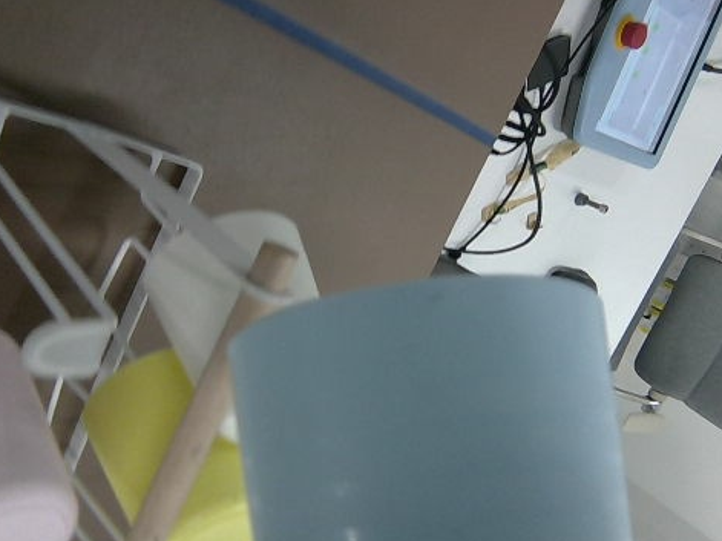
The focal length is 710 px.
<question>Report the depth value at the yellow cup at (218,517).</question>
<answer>Approximately 29.4 cm.</answer>
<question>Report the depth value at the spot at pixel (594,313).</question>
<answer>Approximately 12.2 cm.</answer>
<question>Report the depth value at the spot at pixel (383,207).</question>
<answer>Approximately 51.4 cm.</answer>
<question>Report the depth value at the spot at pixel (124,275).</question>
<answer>Approximately 40.1 cm.</answer>
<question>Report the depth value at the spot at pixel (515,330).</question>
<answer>Approximately 10.7 cm.</answer>
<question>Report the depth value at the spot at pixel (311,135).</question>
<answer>Approximately 44.3 cm.</answer>
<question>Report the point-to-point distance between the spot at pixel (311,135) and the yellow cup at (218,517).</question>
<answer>~23.9 cm</answer>
